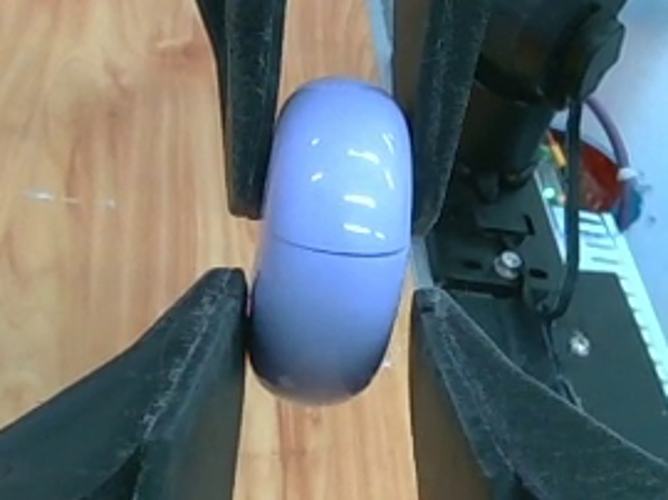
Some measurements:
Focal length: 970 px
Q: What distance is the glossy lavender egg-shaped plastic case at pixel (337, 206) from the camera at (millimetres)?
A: 127mm
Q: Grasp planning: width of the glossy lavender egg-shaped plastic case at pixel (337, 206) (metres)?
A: 0.019m
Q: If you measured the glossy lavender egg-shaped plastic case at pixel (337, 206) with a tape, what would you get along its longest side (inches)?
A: 1.8in
